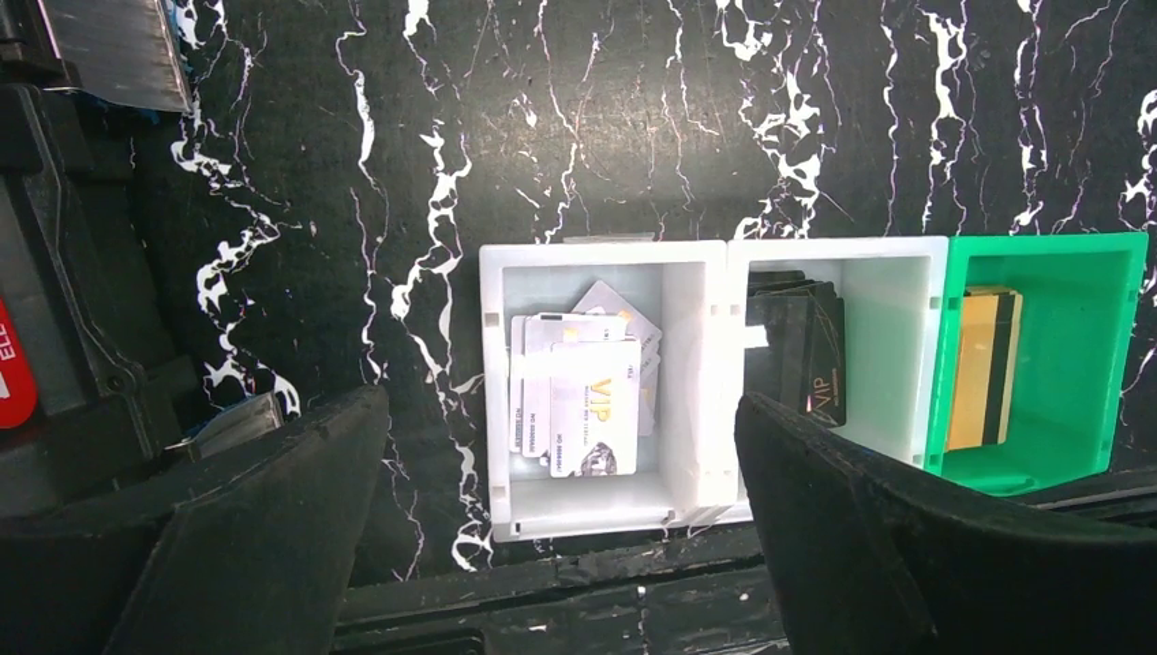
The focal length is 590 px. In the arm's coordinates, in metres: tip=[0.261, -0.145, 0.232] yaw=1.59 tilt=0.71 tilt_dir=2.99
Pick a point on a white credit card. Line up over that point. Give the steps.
White credit card: pixel (596, 381)
Spot straight below the gripper: (512, 301)
Gap right in the picture ≈ 0.049 m
Gap up in the picture ≈ -0.048 m
Picture right, in the arm's axes = (cos(yaw), sin(yaw)) = (cos(1.59), sin(1.59)) = (-0.019, 1.000)
Picture up, in the arm's axes = (-sin(yaw), cos(yaw)) = (-1.000, -0.019)
Move = gap right × picture right + gap up × picture up = 0.049 × (-0.019, 1.000) + (-0.048) × (-1.000, -0.019) = (0.047, 0.050) m
Goal = tip + move = (0.261, -0.145) + (0.047, 0.050) = (0.308, -0.095) m
Distance to move = √(0.047² + 0.050²) = 0.069 m
Already lined up (within 0.02 m)? 0.069 ≥ 0.02, so no
